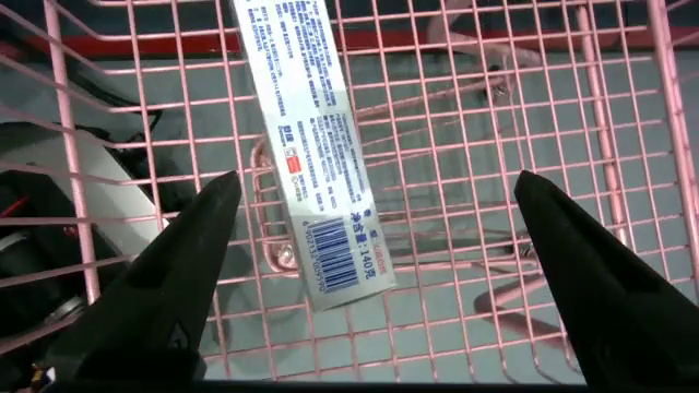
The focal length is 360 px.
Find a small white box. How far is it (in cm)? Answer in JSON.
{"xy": [343, 260], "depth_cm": 18.1}
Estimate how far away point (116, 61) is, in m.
0.795
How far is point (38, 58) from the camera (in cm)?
74.1
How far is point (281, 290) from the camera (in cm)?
83.0
